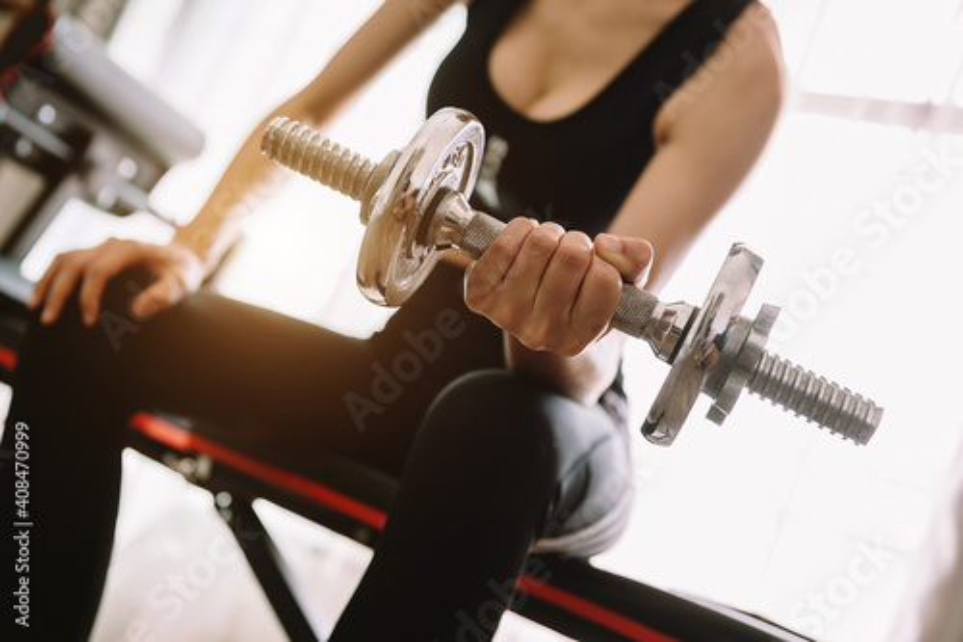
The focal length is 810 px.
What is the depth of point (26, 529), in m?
0.572
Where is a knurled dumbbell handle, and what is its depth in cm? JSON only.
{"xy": [628, 301], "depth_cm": 41.9}
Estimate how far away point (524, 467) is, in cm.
46.1
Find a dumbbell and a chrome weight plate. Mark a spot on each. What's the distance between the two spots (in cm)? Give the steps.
Dumbbell: at (673, 328), depth: about 40.1 cm
Chrome weight plate: at (416, 203), depth: about 42.7 cm
Offset in the image plane: about 14.4 cm
Depth offset = 42.7 - 40.1 = 2.6 cm
Distance = sqrt(offset in the image plane^2 + depth offset^2) = sqrt(14.4^2 + 2.6^2) = 14.6 cm
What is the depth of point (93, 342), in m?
0.622
